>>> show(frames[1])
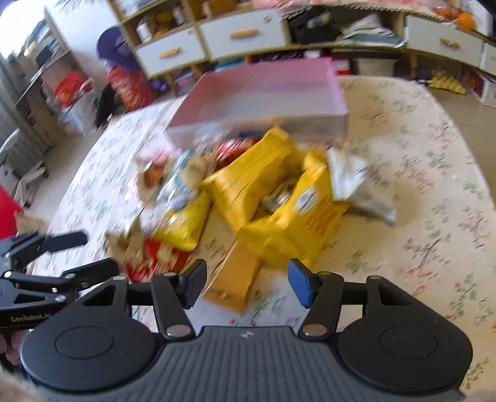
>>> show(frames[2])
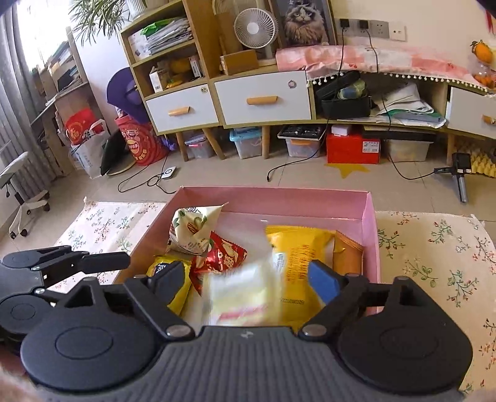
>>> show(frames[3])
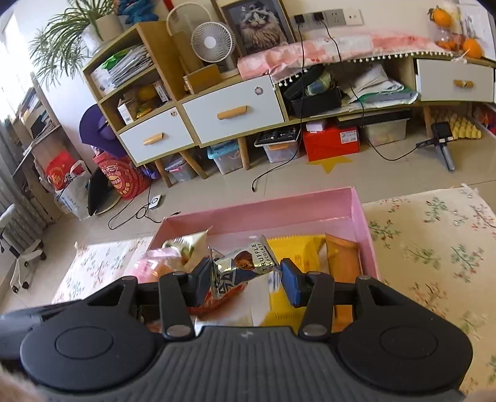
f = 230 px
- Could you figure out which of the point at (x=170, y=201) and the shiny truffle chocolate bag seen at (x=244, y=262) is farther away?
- The point at (x=170, y=201).
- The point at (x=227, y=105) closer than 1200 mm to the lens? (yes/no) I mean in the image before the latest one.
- Yes.
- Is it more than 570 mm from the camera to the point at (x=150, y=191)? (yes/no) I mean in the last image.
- Yes.
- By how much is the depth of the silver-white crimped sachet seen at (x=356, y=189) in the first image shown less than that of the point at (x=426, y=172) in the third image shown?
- 462 mm.
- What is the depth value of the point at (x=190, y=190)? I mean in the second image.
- About 314 mm.
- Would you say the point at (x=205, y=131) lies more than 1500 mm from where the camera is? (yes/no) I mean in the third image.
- No.
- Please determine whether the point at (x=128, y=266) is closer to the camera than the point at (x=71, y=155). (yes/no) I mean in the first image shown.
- Yes.
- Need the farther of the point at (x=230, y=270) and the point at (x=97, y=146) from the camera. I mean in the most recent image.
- The point at (x=97, y=146).
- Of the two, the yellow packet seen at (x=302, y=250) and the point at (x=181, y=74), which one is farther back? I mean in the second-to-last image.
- The point at (x=181, y=74).
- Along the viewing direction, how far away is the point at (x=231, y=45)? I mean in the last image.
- About 734 mm.
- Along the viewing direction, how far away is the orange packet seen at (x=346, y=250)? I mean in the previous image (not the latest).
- About 212 mm.
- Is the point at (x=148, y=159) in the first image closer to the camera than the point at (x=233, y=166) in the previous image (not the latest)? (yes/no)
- Yes.
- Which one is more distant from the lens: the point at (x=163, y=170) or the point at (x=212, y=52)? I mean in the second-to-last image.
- The point at (x=163, y=170).
